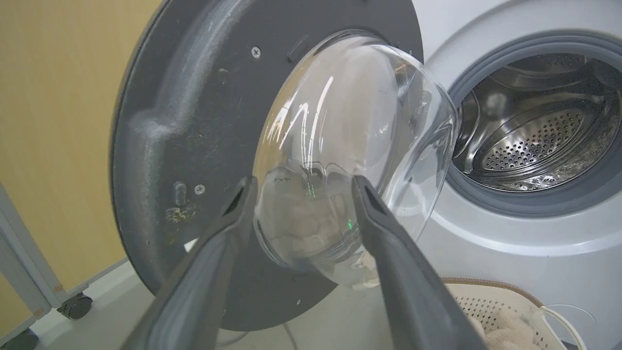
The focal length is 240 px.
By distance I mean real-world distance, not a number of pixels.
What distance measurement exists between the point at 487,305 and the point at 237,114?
69.2cm

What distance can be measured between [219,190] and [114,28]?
0.626 metres

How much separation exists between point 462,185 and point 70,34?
2.949 feet

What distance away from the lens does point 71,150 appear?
0.515 meters

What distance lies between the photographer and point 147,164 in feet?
0.493

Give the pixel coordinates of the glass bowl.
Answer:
[350, 155]

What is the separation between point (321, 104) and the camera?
202 mm

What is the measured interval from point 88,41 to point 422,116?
2.282 feet

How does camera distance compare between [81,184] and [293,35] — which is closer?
[293,35]

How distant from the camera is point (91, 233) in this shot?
1.906 feet

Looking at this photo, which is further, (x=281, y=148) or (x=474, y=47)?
(x=474, y=47)

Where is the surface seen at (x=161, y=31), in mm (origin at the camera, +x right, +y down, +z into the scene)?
(-97, -89, 149)

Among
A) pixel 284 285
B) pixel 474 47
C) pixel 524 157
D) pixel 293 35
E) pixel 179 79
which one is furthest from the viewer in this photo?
pixel 524 157

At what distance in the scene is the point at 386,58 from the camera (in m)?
0.232

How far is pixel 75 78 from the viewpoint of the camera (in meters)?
0.494

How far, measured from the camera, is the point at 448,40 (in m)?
0.414

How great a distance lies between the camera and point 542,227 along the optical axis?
18.34 inches

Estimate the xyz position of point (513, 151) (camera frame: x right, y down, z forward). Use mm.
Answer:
(662, -57, 753)
